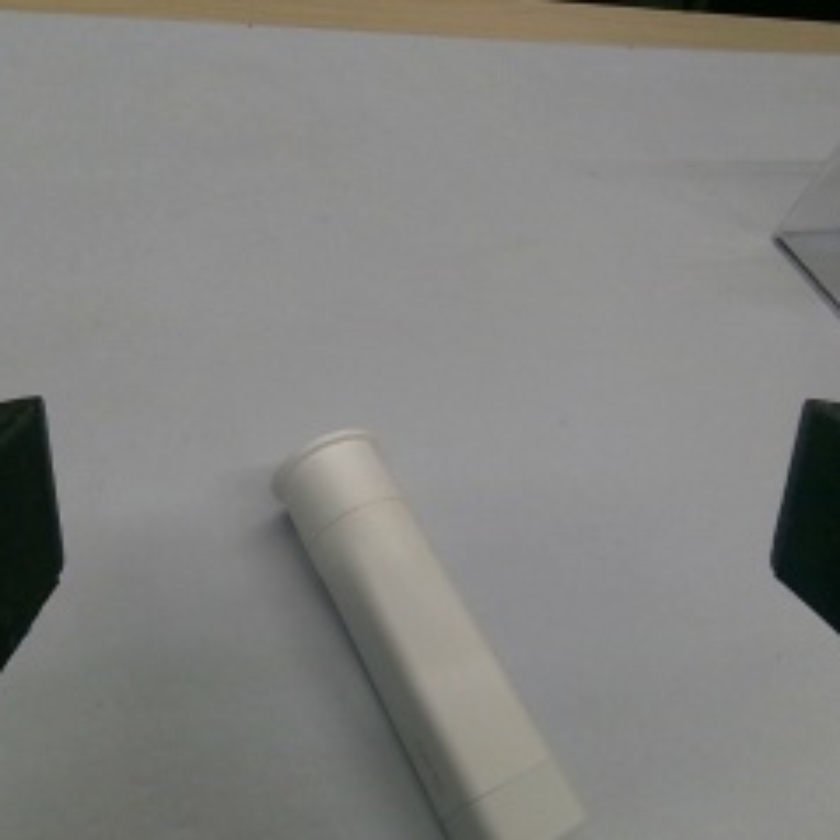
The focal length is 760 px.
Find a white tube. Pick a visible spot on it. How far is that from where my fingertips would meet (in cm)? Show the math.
Where the fingertips would meet: pixel (435, 434), depth ≈ 11.2 cm
White tube: pixel (488, 771), depth ≈ 13.6 cm
Ahead = object depth - fingertip depth = 13.6 - 11.2 = 2.4 cm
Right of the fingertips ≈ 1.2 cm
Down from the fingertips ≈ 6.1 cm
Distance = √(ahead² + right² + down²) = √(2.4² + 1.2² + 6.1²) = 6.7 cm
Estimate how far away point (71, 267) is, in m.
0.22
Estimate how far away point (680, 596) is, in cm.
19.1
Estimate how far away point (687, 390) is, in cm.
23.8
